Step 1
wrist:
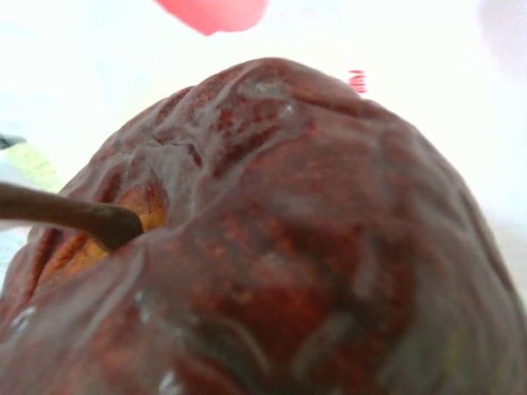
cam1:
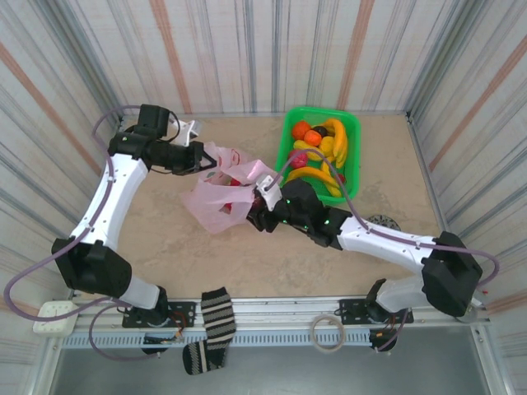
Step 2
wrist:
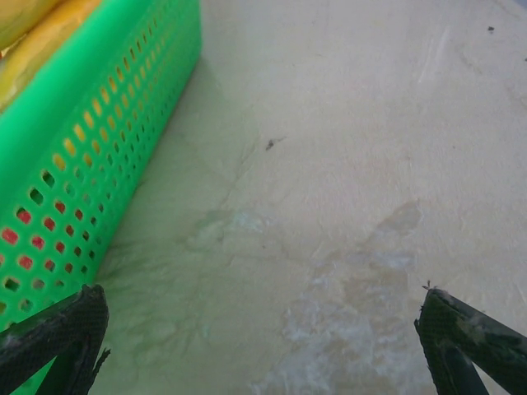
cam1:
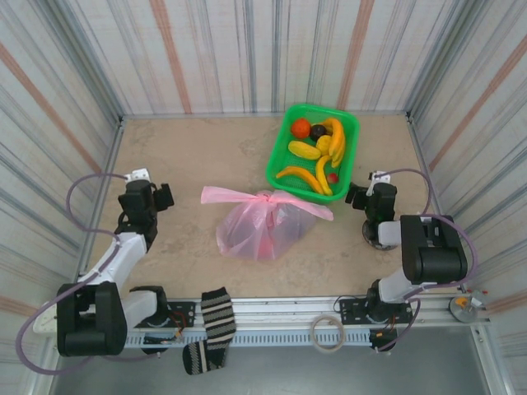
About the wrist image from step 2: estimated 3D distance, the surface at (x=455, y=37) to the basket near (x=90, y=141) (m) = 0.267
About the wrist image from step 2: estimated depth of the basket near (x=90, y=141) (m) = 0.136
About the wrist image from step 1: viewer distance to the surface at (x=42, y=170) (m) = 0.445
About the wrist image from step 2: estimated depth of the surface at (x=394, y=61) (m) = 0.238
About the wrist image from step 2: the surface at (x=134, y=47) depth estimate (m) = 0.158
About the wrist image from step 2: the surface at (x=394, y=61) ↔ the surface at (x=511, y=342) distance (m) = 0.223
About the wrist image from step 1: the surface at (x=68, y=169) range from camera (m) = 0.440
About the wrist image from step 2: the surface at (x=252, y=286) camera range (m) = 0.151
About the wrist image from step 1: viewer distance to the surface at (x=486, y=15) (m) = 0.503
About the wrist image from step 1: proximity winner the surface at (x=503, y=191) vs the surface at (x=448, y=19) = surface at (x=503, y=191)
